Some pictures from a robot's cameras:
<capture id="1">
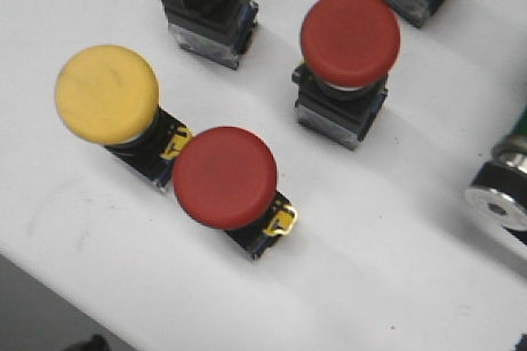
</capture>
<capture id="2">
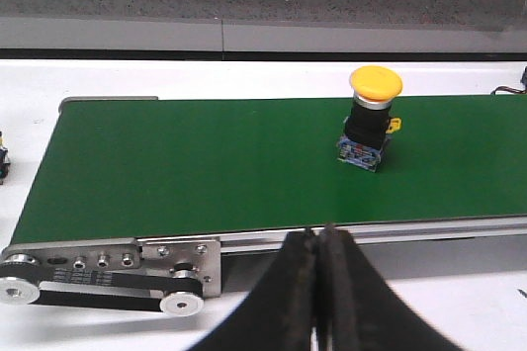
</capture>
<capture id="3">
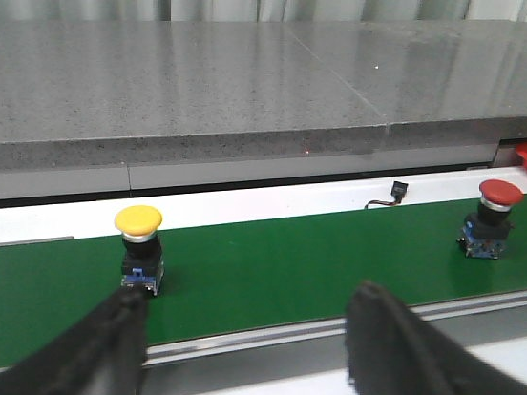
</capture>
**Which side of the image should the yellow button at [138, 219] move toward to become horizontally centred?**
right

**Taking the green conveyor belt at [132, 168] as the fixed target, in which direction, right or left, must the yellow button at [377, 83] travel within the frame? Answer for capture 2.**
left

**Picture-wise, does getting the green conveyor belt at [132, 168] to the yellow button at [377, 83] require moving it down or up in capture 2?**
up

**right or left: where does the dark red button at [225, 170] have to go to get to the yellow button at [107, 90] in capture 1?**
left

